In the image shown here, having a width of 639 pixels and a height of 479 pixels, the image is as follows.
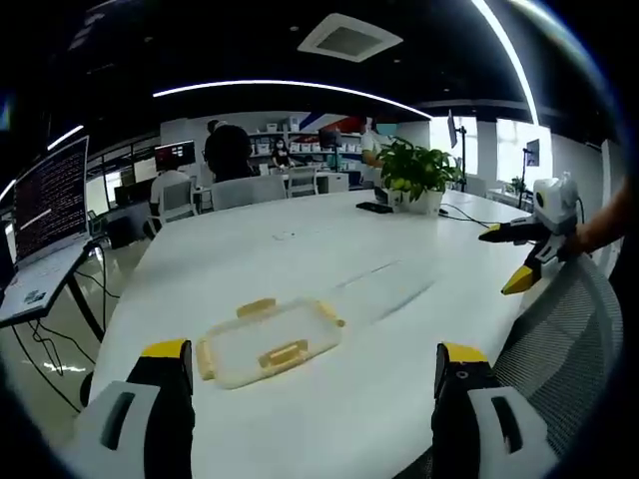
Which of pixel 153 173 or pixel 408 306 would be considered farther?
pixel 153 173

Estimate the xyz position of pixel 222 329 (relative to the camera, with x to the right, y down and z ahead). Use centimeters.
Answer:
(-14.0, 12.2, 27.4)

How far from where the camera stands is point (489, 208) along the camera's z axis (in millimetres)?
1035

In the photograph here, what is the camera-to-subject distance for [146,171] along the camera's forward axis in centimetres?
370.3

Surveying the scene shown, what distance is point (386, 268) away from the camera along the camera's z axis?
1.395 feet

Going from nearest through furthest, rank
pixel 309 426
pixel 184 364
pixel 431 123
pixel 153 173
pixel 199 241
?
pixel 184 364 < pixel 309 426 < pixel 199 241 < pixel 153 173 < pixel 431 123

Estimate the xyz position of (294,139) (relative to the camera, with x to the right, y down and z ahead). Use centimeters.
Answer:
(-69.3, -331.2, 587.3)

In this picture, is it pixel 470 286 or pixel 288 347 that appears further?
pixel 470 286

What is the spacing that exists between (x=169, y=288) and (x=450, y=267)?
62.2 cm

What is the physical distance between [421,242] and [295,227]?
1.344 feet

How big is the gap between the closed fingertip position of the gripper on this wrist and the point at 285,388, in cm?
12.8

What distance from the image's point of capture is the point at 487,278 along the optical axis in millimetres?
351

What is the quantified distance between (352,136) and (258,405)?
7152mm

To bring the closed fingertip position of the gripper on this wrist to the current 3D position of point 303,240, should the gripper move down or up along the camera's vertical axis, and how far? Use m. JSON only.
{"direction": "up", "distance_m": 0.068}

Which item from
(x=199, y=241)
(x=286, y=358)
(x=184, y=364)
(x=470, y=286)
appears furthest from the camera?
(x=199, y=241)

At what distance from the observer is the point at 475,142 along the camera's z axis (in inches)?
156.18

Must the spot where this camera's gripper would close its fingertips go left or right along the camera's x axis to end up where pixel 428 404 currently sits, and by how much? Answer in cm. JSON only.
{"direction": "right", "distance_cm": 12.1}

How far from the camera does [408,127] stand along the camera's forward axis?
5.997 meters

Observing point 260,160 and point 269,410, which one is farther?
point 260,160

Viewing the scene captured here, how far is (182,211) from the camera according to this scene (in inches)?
79.28

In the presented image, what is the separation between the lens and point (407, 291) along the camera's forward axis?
0.348m

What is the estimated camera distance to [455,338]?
0.231 m

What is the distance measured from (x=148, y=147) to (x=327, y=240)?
6377 millimetres

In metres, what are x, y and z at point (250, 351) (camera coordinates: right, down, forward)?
(-0.085, 0.134, 0.239)

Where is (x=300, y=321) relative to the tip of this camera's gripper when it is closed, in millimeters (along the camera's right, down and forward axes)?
(-22, 58, 169)

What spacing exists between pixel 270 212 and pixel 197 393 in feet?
2.730

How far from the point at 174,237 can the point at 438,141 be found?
6.834 metres
